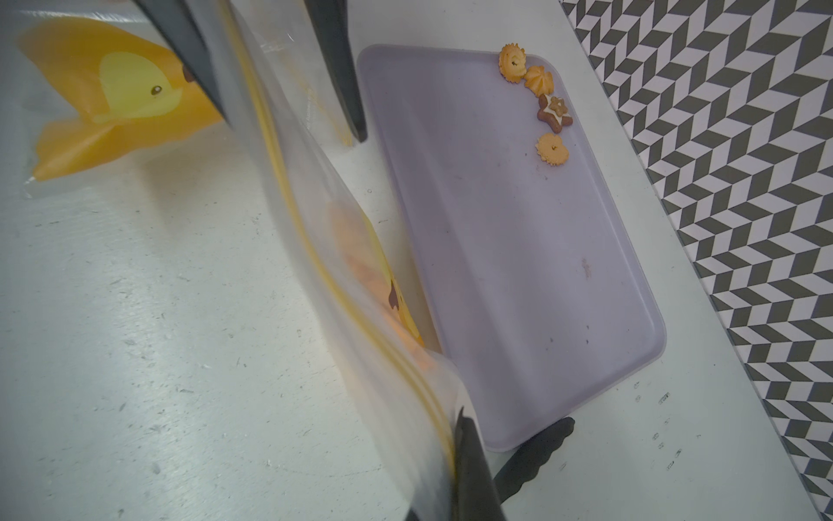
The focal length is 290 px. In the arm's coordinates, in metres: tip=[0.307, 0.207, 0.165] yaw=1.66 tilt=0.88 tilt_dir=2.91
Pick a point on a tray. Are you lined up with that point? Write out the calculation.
Tray: pixel (545, 313)
Going straight down, the gripper lands at: (430, 434)
Error right in the picture ≈ 0.189 m
Error up in the picture ≈ 0.083 m
Picture right, in the arm's axes = (cos(yaw), sin(yaw)) = (cos(1.66), sin(1.66)) = (-0.089, 0.996)
Picture up, in the arm's axes = (-sin(yaw), cos(yaw)) = (-0.996, -0.089)
Move = error right * picture right + error up * picture up = 0.189 * (-0.089, 0.996) + 0.083 * (-0.996, -0.089) = (-0.099, 0.181) m
Target = tip + move = (0.307, 0.207) + (-0.099, 0.181) = (0.208, 0.388) m
Length of the move = sqrt((-0.099)^2 + 0.181^2) = 0.206 m
Lined up (within 0.02 m)? 0.206 >= 0.02, so no
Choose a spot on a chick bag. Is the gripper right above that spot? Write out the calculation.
Chick bag: pixel (140, 103)
Going straight down, the gripper lands at: (430, 434)
Error right in the picture ≈ -0.155 m
Error up in the picture ≈ 0.159 m
Picture right, in the arm's axes = (cos(yaw), sin(yaw)) = (cos(1.66), sin(1.66)) = (-0.089, 0.996)
Picture up, in the arm's axes = (-sin(yaw), cos(yaw)) = (-0.996, -0.089)
Move = error right * picture right + error up * picture up = -0.155 * (-0.089, 0.996) + 0.159 * (-0.996, -0.089) = (-0.145, -0.169) m
Target = tip + move = (0.307, 0.207) + (-0.145, -0.169) = (0.162, 0.038) m
Length of the move = sqrt((-0.145)^2 + (-0.169)^2) = 0.223 m
Lined up (within 0.02 m)? 0.223 >= 0.02, so no
